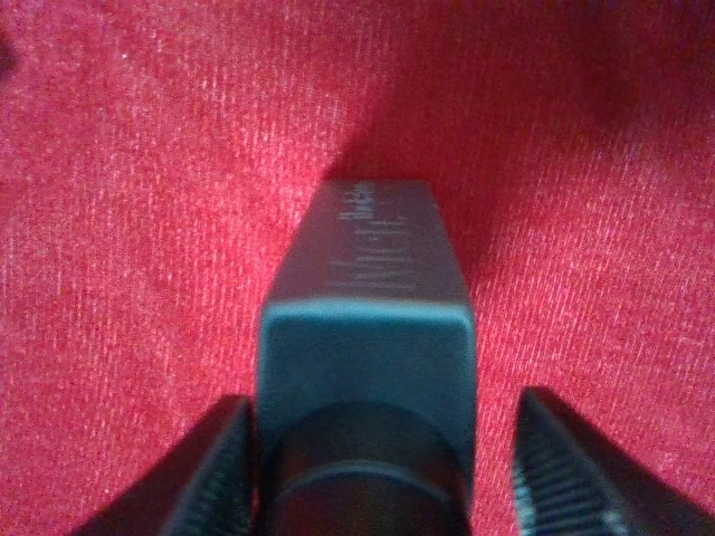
[request] From the camera, how far is the spot at (506, 65)? I need it in centimeters. Tell me briefly.
[reply] About 18.8 centimetres from the camera.
[request] The spot at (540, 45) vs the spot at (94, 412), which is nearer the lens? Tell me briefly.
[reply] The spot at (540, 45).
[request] Where along the depth axis is the spot at (333, 511), counting from the camera? I need it in centimeters. Tell me briefly.
[reply] I'd estimate 8.2 centimetres.
[request] From the camera's point of view, is the spot at (590, 410) or the spot at (413, 53) farther away? Tell me briefly.
[reply] The spot at (590, 410).
[request] Checking: how far is the spot at (334, 287) from my camera right now? I need it in centimeters. Tell me briefly.
[reply] That's 10.8 centimetres.
[request] Distance between the spot at (413, 53) and the spot at (333, 511) please
I need it in centimeters. Tell me briefly.
[reply] I get 13.8 centimetres.
